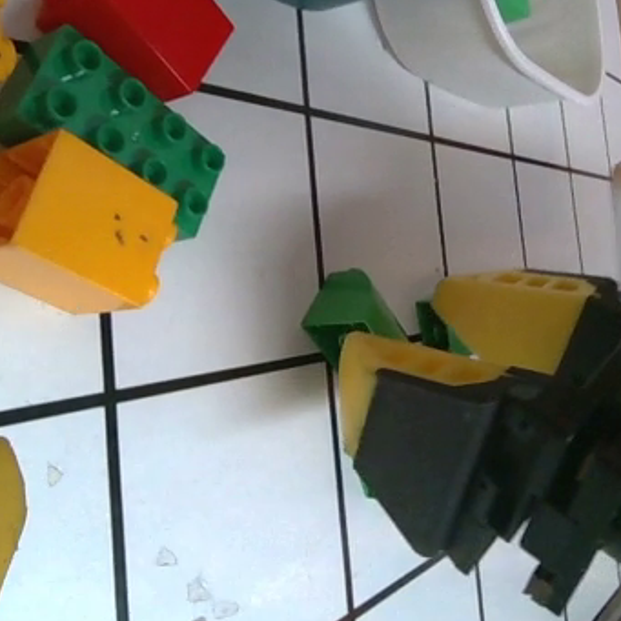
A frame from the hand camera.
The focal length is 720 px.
Input: A stop to keep the orange-yellow block at pixel [61, 223] from being dragged toward the gripper should go on which side of the orange-yellow block at pixel [61, 223], right or left, in the camera's view?
Output: right
Input: If you swept your gaze across the photo from one side edge to the other, which edge, left or right, should you start from to reach the orange-yellow block at pixel [61, 223] as late as possible?
Output: right
